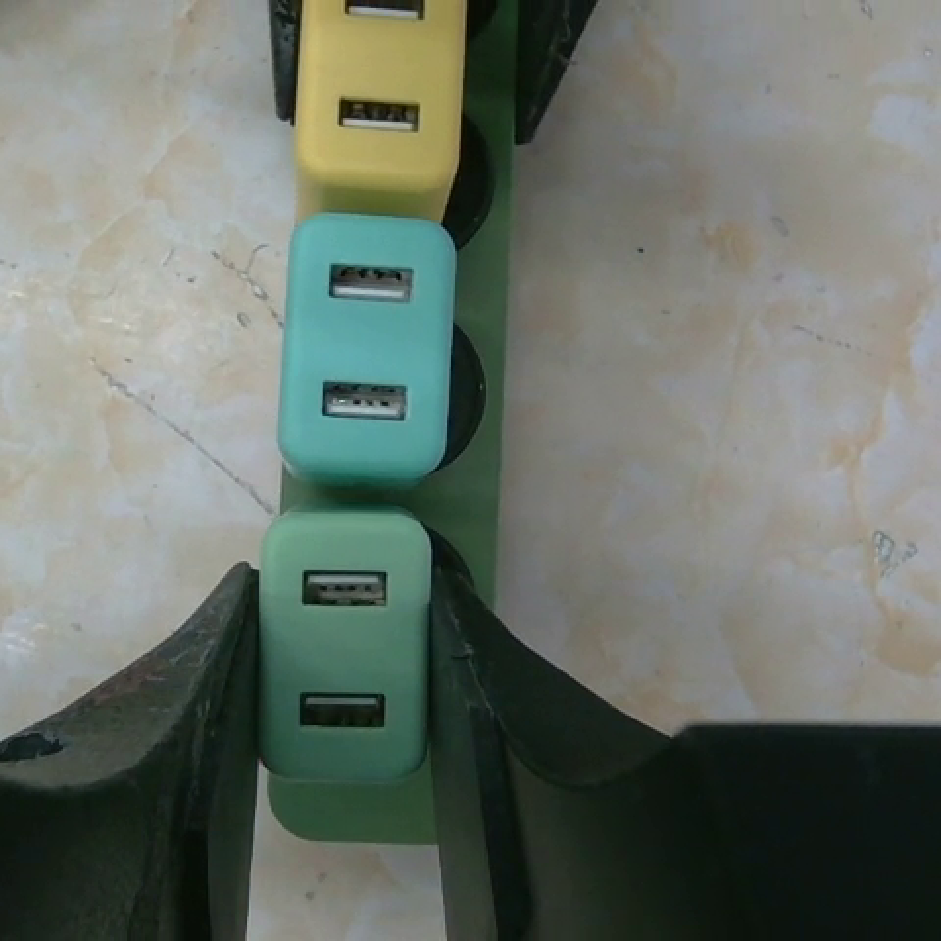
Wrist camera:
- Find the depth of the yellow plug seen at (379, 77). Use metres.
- 0.128 m
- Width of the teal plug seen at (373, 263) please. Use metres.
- 0.025 m
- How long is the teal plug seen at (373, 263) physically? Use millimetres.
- 40 mm
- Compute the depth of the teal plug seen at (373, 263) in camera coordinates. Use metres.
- 0.126 m
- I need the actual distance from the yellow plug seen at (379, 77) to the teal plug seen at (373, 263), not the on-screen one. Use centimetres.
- 2.9 cm
